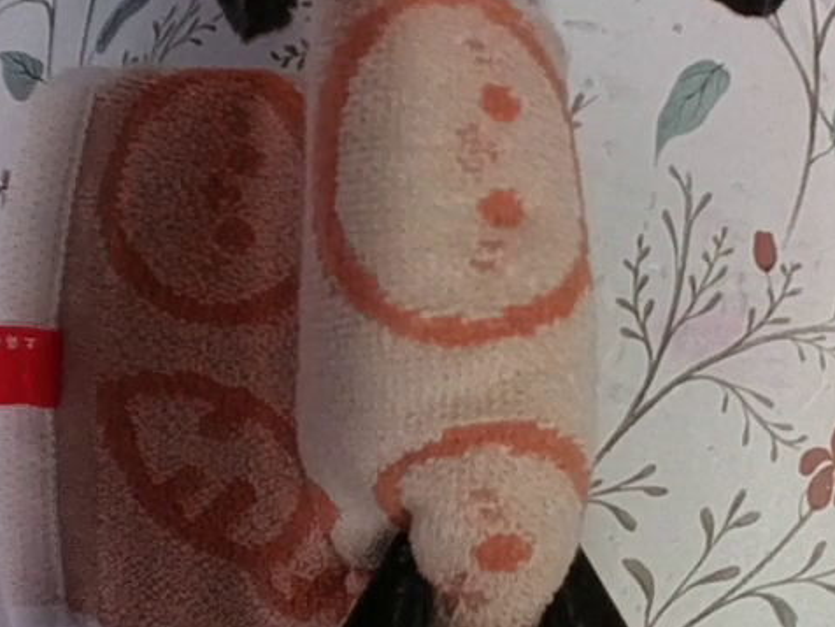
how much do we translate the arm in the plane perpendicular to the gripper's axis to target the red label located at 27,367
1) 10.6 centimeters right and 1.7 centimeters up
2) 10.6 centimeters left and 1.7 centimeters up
2
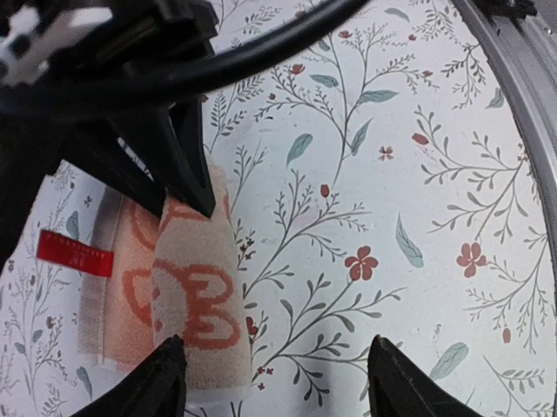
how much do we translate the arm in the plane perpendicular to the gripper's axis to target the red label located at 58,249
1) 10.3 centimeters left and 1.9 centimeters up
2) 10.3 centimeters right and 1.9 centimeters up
1
